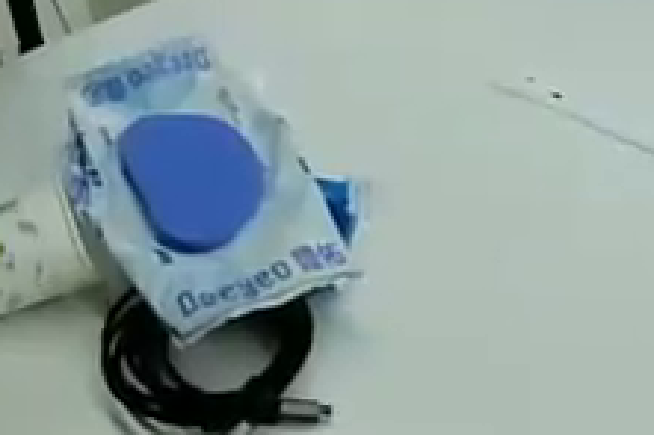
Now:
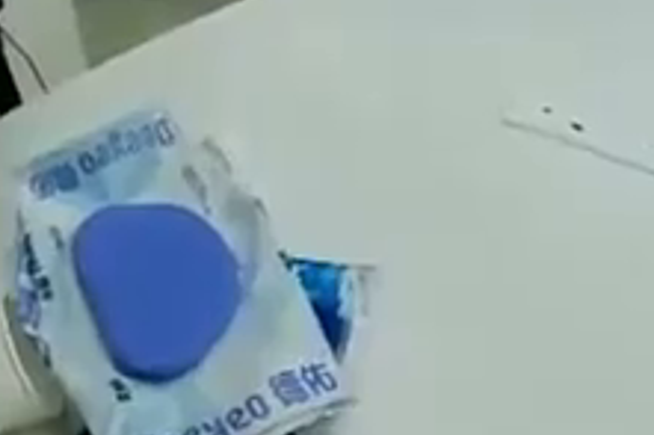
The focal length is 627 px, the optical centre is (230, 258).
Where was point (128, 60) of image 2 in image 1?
[150, 9]
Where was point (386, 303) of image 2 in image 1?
[384, 218]
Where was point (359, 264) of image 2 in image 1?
[361, 179]
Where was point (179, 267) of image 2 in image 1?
[214, 164]
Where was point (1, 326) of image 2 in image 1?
[58, 202]
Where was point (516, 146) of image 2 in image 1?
[501, 105]
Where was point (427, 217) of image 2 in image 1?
[421, 153]
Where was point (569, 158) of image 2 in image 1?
[547, 118]
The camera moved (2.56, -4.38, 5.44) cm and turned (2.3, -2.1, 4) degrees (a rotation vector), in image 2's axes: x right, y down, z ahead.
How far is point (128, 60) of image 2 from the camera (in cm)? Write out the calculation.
Match in image 1: (150, 9)
Lens distortion: too large to triangulate
Depth by eye ≈ 70.3 cm
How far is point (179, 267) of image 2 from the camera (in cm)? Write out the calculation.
Match in image 1: (214, 164)
Lens distortion: small
Corrected for the turn = (214, 164) rotated by (-2.3, 2.1, -4) degrees = (231, 190)
Disparity in y = 190 - 267 = -77 px
Pixels from centre = 190 - 258 = -68 px
Depth = (focal length * move down - pixels from centre * move ahead) / disparity = (627 * (-4.38) - (-68) * 5.44) / (-77) = (-2746.26 - (-369.92)) / (-77) = -2376.34 / (-77) = 30.9 cm
